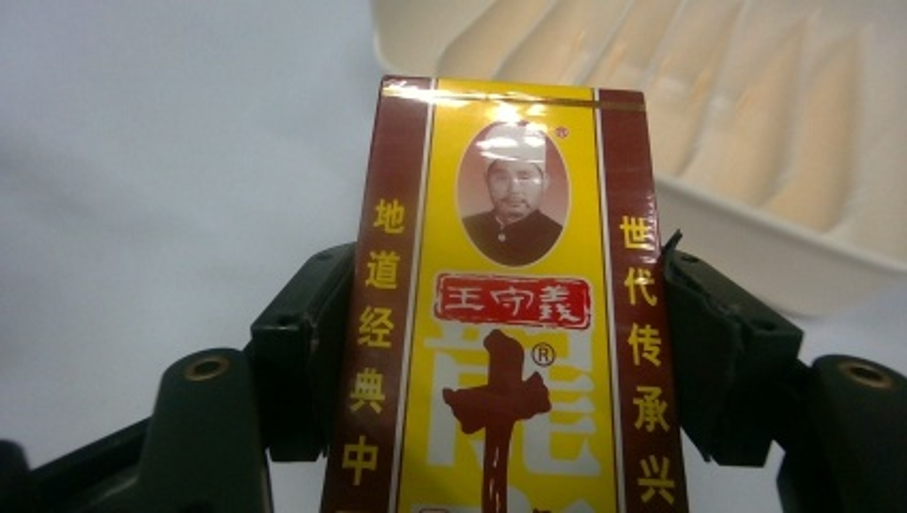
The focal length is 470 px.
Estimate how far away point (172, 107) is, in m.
0.246
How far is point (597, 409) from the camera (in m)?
0.069
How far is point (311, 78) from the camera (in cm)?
26.6
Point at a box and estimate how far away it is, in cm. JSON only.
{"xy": [508, 413], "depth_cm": 6.8}
